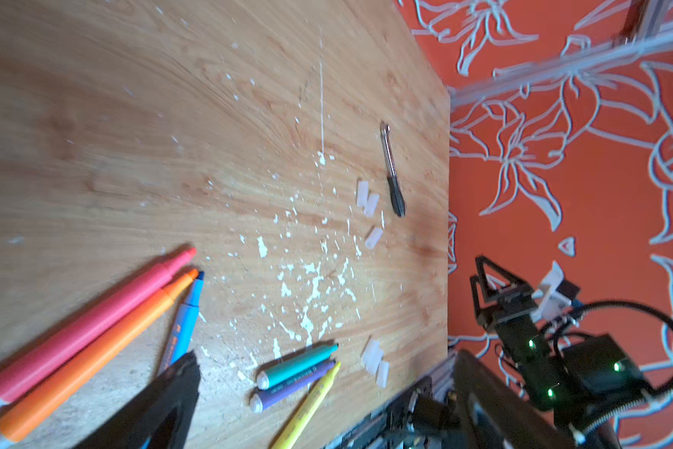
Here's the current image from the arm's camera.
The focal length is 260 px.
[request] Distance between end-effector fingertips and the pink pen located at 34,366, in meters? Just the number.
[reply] 0.168
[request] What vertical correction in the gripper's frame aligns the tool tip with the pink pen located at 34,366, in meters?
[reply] 0.044 down
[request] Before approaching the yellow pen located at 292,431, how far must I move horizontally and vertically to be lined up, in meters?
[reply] 0.031 to the left; 0.228 down
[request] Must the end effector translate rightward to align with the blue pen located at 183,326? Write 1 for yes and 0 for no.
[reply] 0
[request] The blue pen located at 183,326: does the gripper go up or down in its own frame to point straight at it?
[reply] down
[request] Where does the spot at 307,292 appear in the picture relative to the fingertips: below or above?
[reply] above
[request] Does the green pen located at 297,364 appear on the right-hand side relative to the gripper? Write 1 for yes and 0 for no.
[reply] 0
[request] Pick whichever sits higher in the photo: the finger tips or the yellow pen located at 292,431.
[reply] the finger tips
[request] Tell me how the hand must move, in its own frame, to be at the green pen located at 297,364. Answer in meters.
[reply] 0.026 to the left; 0.174 down; 0.125 forward
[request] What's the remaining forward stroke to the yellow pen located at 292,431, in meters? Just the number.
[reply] 0.090
